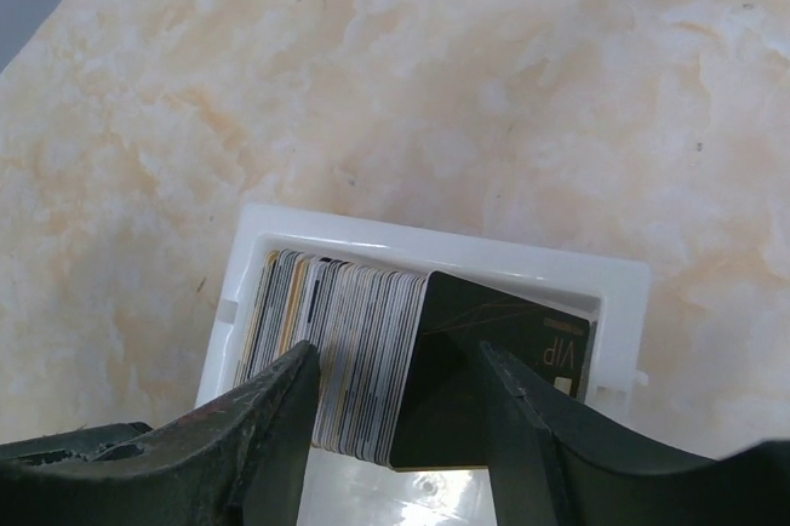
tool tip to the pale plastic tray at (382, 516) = 104 millimeters
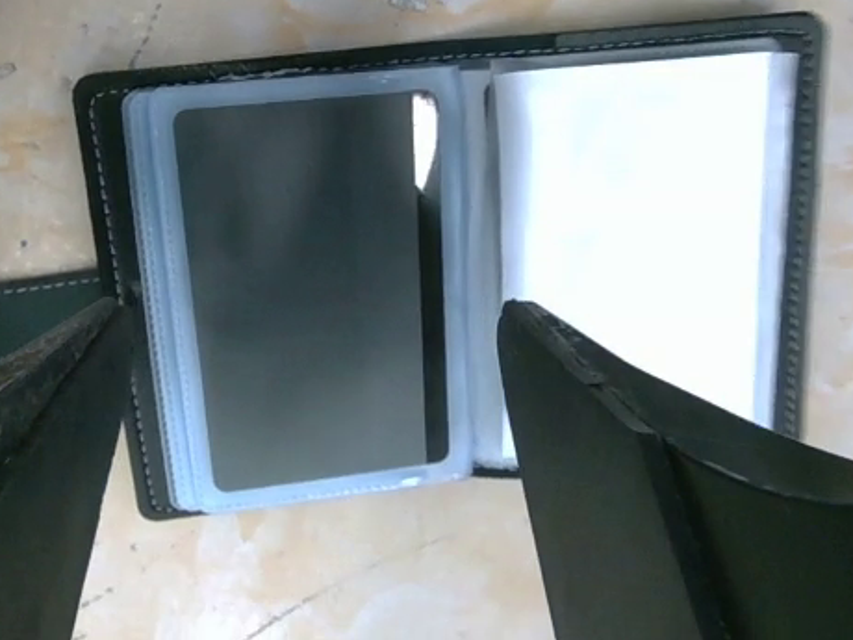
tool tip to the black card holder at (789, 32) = 122 millimeters
